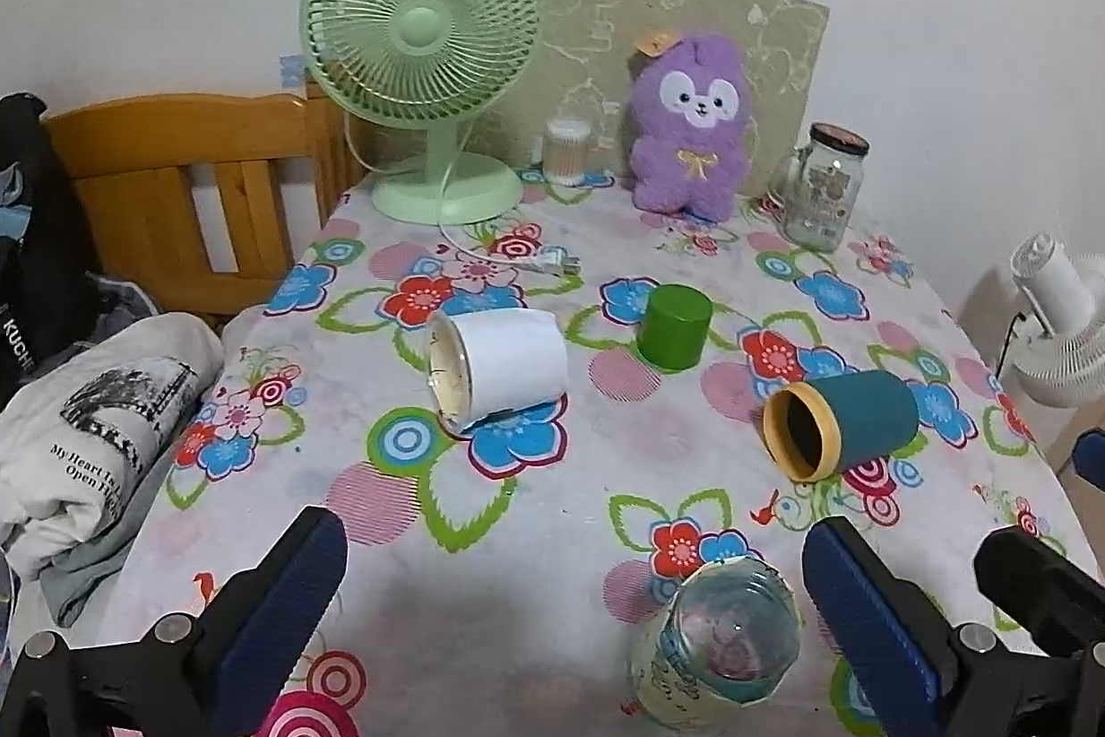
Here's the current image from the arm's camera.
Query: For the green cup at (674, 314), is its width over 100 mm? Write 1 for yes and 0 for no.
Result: 0
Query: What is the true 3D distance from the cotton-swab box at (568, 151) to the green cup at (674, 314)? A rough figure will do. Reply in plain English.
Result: Approximately 329 mm.
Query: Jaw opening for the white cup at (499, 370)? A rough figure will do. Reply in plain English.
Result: Approximately 65 mm.
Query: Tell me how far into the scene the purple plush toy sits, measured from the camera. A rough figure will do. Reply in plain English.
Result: I'd estimate 558 mm.
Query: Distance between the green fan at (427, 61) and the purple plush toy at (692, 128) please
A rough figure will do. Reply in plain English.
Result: It comes to 295 mm.
